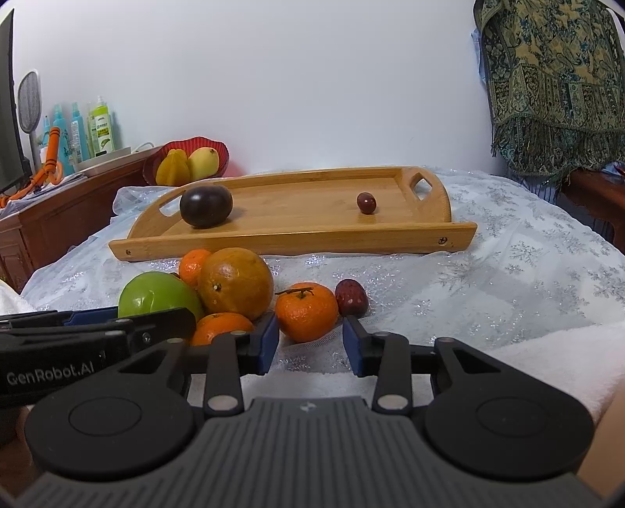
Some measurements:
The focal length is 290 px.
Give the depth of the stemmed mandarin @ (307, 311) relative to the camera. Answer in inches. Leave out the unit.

5.9

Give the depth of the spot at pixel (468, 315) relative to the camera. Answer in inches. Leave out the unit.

6.8

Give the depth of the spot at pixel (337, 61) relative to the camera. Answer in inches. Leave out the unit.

25.0

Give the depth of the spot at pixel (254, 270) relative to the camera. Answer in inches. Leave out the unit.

7.4

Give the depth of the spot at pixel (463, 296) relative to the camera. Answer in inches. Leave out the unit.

7.5

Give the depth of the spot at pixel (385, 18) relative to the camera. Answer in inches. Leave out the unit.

22.1

